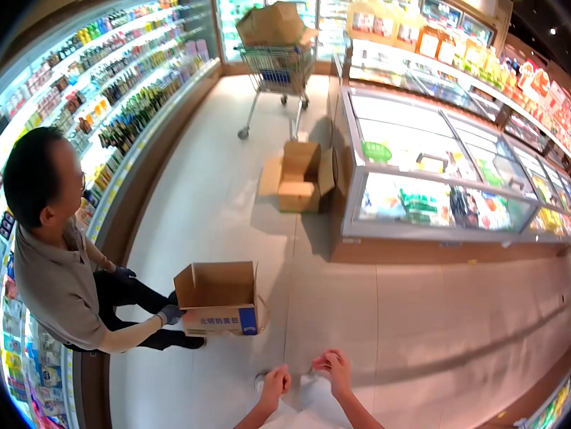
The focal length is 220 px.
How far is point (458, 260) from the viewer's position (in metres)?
1.282

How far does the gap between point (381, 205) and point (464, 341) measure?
159.9 centimetres

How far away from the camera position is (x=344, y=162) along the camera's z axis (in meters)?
1.479

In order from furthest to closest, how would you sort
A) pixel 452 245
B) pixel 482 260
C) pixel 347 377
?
1. pixel 482 260
2. pixel 452 245
3. pixel 347 377

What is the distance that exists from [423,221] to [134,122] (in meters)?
2.502

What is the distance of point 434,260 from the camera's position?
1293 millimetres

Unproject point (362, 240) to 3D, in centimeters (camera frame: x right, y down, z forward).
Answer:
(41.1, 13.9, 112.4)

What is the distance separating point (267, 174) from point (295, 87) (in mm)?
871

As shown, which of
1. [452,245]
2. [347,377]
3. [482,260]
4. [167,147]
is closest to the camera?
[347,377]

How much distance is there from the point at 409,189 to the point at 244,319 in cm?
105.0

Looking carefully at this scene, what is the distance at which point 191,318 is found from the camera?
91.5cm

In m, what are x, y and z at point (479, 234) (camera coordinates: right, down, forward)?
(1.287, 0.122, 1.031)

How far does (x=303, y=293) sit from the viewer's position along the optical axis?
4.447ft

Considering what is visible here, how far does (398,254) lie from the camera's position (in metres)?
1.208

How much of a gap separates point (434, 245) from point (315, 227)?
0.835 meters

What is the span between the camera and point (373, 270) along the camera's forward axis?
4.530 feet

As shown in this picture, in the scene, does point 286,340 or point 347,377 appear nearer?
point 347,377

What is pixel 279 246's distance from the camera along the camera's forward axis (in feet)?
5.000

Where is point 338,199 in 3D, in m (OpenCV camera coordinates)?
(0.346, -0.098, 1.412)

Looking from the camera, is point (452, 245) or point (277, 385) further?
point (452, 245)

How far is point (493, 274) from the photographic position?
1.329 meters

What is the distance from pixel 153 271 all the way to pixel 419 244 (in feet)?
6.860

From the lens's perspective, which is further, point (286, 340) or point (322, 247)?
point (322, 247)
